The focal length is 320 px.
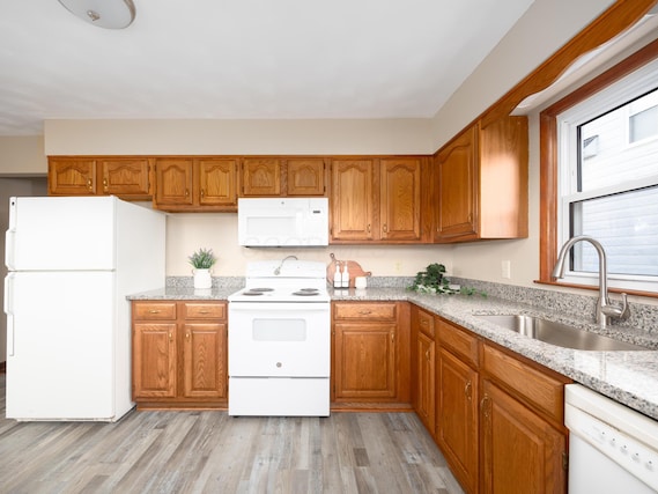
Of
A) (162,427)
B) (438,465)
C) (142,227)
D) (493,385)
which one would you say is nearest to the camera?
(493,385)

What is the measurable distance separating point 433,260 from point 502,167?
1287mm

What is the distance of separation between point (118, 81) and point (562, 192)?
3007 millimetres

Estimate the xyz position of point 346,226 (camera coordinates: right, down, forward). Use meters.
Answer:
(0.15, -0.19, 2.90)

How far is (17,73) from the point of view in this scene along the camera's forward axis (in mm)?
2113

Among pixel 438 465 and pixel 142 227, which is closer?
pixel 438 465

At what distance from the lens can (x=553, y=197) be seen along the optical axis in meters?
1.91

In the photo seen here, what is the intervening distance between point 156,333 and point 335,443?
1.59 meters

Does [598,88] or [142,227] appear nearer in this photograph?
[598,88]

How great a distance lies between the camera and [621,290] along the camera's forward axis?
1.44 metres

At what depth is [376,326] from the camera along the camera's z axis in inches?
99.1

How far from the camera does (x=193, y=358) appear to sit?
2.49 meters

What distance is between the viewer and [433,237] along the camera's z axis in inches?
114

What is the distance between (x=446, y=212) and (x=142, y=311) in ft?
8.39

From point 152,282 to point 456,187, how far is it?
2.69 metres

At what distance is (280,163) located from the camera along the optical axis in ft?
9.43

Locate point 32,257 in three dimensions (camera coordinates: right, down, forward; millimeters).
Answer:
(-2143, 75, 2215)

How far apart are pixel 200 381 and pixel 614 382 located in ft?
8.20

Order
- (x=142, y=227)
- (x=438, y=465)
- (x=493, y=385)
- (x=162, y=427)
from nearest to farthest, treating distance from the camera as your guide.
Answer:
(x=493, y=385), (x=438, y=465), (x=162, y=427), (x=142, y=227)

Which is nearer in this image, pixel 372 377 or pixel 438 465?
pixel 438 465

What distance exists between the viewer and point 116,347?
7.56 ft

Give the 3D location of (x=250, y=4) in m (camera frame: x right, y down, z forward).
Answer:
(-0.40, -1.23, 1.60)

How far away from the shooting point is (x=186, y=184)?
283 centimetres
